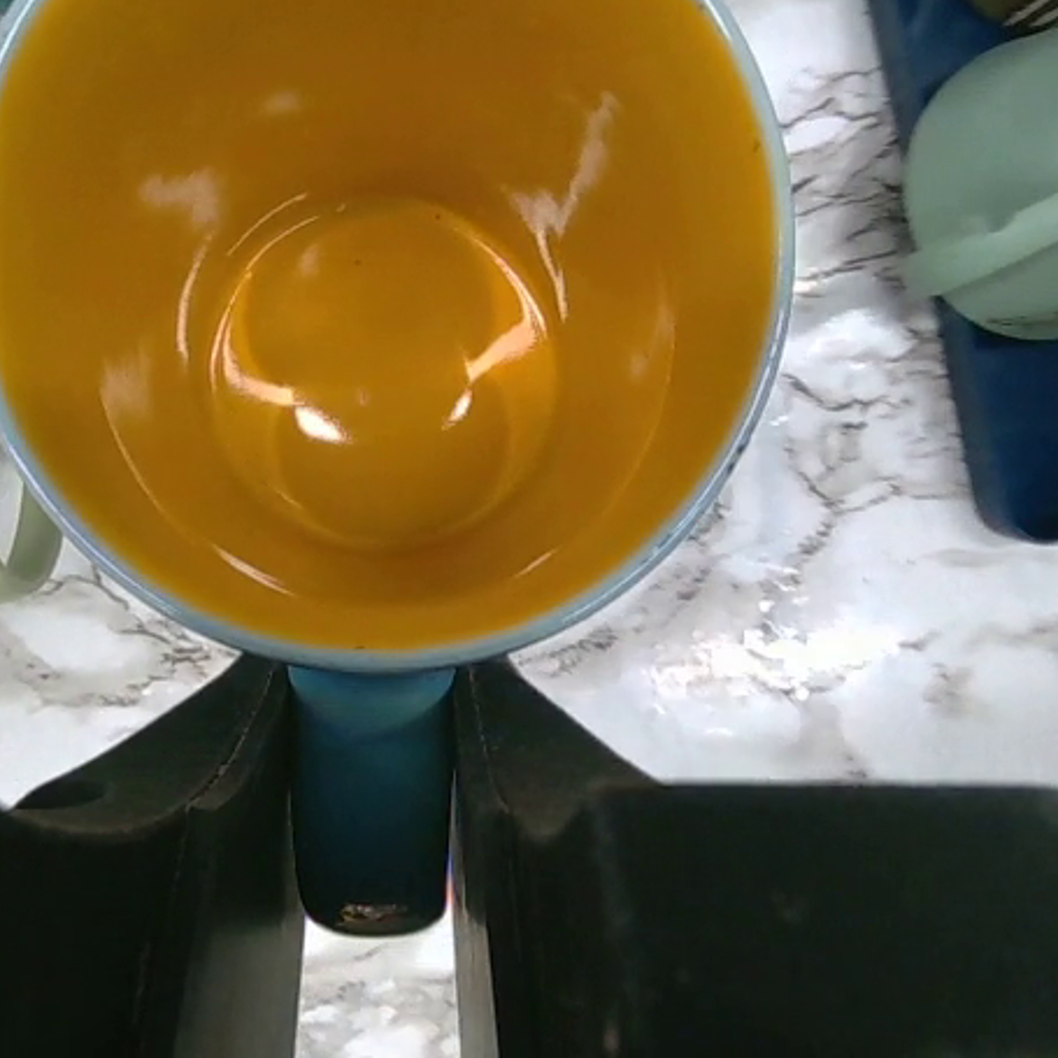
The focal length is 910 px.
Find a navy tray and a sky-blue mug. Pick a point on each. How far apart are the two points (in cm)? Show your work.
Navy tray: at (1033, 447), depth ≈ 27.5 cm
Sky-blue mug: at (373, 261), depth ≈ 14.6 cm
Offset in the image plane ≈ 19.5 cm
Depth offset = 27.5 - 14.6 = 12.9 cm
Total distance = √(offset in the image plane² + depth offset²) = √(19.5² + 12.9²) = 23.4 cm
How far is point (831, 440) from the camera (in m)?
0.280
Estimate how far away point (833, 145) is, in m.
0.272
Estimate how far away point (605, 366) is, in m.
0.128
